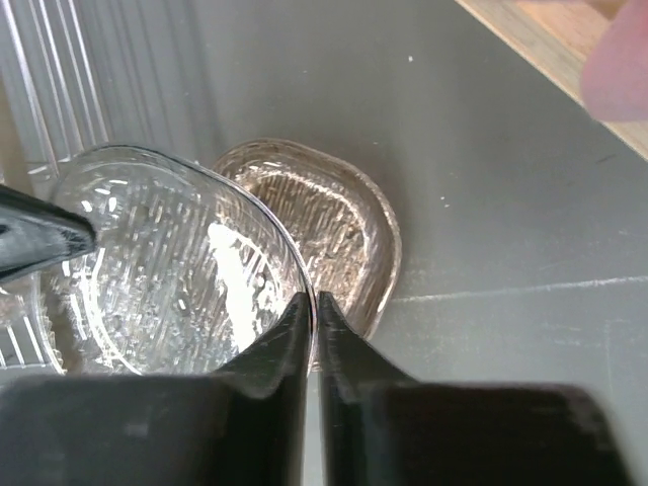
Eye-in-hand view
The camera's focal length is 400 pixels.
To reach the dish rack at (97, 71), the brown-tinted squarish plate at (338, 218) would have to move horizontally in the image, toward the left.
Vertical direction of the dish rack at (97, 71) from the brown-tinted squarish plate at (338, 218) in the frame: up
